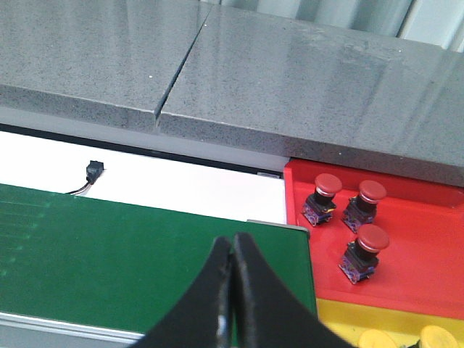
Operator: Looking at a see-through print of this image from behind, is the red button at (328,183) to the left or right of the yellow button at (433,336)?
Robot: right
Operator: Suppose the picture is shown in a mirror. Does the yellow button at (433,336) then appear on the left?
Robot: yes
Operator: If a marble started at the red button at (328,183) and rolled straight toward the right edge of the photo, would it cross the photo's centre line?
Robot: no
